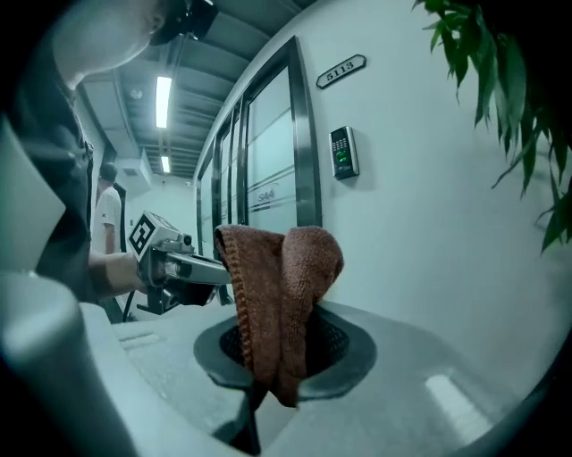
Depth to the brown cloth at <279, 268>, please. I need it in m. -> 0.080 meters
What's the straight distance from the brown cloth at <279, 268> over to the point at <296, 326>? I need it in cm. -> 3.5 centimeters
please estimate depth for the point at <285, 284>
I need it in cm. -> 7.1 centimeters
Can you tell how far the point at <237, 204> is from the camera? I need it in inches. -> 47.0 inches
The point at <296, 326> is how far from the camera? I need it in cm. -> 6.4 centimeters
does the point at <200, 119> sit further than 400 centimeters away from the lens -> no
